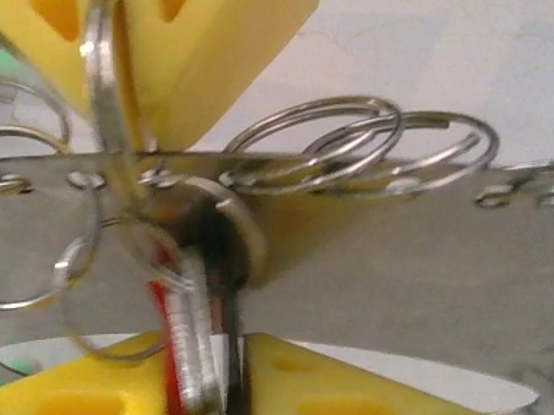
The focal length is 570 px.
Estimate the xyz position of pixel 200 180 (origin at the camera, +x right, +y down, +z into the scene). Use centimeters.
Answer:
(-1.0, -0.3, 7.0)

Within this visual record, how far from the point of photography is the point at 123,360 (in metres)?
0.08

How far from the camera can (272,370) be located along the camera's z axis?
78mm

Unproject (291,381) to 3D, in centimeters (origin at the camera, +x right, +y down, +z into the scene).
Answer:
(0.2, 2.2, 7.6)

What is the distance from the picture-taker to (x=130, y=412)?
0.218ft

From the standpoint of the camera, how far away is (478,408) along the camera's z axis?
0.25 metres

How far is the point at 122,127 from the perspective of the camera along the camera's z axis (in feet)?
0.18

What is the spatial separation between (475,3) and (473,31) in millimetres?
52

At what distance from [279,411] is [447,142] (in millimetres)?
326

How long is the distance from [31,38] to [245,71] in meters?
0.03

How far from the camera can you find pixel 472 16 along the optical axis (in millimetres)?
495

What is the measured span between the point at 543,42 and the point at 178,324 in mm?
492

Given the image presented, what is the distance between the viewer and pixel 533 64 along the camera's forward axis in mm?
455

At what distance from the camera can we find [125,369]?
0.250 feet

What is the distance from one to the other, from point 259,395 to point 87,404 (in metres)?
0.02

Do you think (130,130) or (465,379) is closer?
(130,130)

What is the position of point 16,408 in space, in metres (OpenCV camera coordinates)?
(-0.030, 0.023, 0.065)

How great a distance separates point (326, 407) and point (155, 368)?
2.3 cm

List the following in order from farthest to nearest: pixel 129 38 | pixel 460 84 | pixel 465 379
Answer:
pixel 460 84, pixel 465 379, pixel 129 38

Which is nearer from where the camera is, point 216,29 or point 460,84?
point 216,29

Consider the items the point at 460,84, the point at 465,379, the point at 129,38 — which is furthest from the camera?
the point at 460,84

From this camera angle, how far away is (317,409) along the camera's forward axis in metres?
0.07
